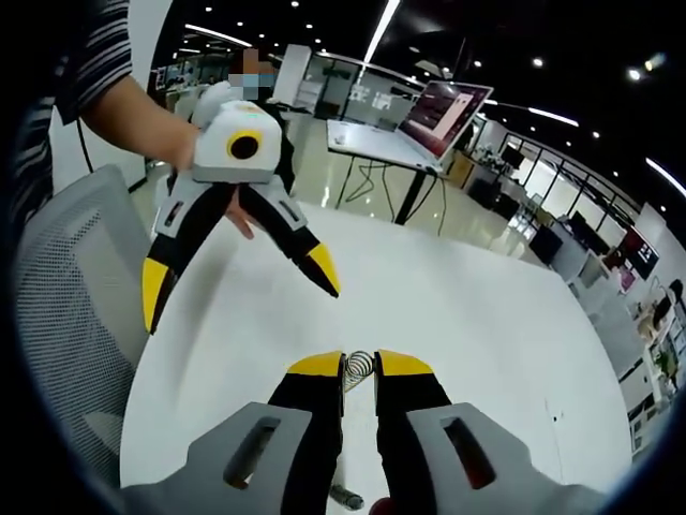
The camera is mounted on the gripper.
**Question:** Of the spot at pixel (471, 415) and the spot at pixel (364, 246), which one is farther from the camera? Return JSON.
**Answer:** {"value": "spot at pixel (364, 246)"}

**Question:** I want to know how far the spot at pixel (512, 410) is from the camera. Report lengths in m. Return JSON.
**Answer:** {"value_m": 0.205}

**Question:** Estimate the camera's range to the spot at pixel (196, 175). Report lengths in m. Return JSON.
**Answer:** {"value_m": 0.143}

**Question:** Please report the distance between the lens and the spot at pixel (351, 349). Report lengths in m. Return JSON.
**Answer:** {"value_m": 0.245}

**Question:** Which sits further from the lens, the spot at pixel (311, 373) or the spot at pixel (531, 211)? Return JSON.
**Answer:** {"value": "spot at pixel (531, 211)"}

